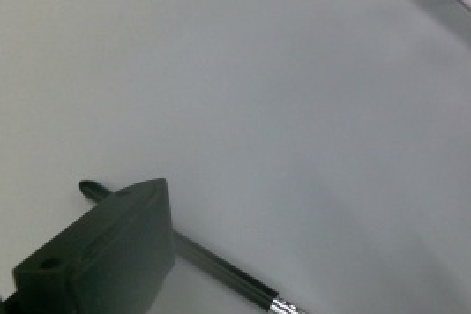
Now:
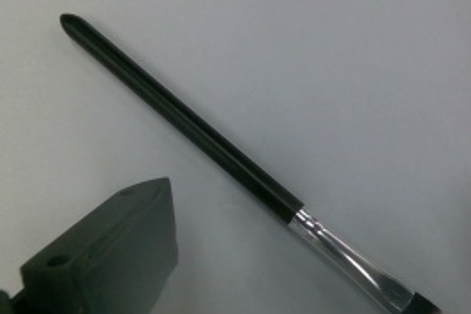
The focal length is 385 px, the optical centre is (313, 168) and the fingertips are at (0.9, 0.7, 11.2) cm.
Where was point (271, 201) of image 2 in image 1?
[251, 294]
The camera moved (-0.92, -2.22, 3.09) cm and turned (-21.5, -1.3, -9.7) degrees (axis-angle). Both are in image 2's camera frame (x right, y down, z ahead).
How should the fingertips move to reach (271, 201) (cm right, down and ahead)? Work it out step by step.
Same point in image 1: (251, 294)
Lens distortion: small
With the camera's turn undone = (251, 294) rotated by (21.5, 1.3, 9.7) degrees = (255, 135)
Shift in y = 135 - 201 = -66 px
Pixels from centre = 135 - 168 = -33 px
Depth = (focal length * move down - pixels from centre * move ahead) / shift = (385 * (-2.22) - (-33) * 3.09) / (-66) = (-854.7 - (-101.97)) / (-66) = -752.73 / (-66) = 11.4 cm
Right of the camera = (x - centre x) * depth / focal length = (271 - 313) * 11.4 / 385 = -1.2 cm
Down from the camera = (y - centre y) * depth / focal length = (201 - 168) * 11.4 / 385 = 1.0 cm
Offset = (right, down, depth) - fingertips = (-1.2, 1.0, 11.4) - (0.9, 0.7, 11.2) = (-2.1, 0.3, 0.2) cm
If I closed now, would that point be between the fingertips? maybe
